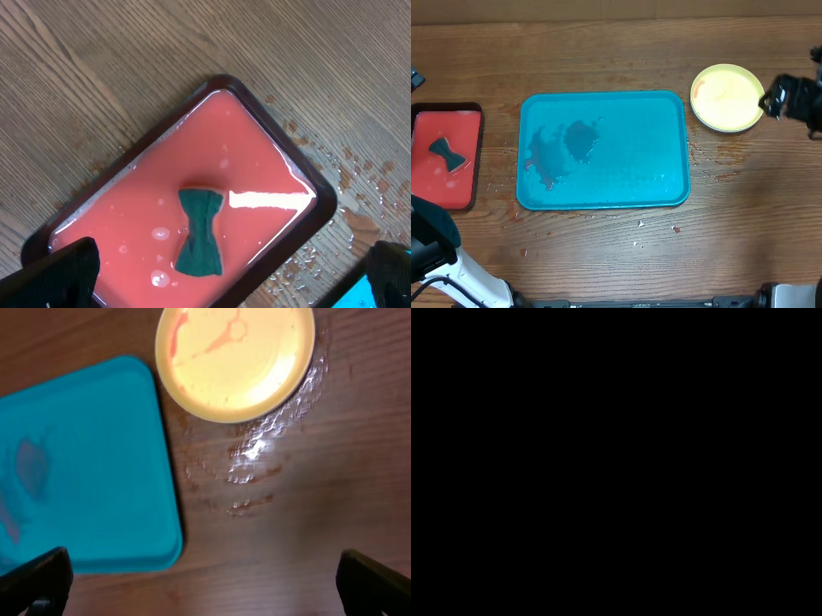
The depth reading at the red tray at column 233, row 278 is three hundred eight millimetres.
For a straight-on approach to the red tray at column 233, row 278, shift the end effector zero millimetres to the right and one hundred eighty-seven millimetres down.
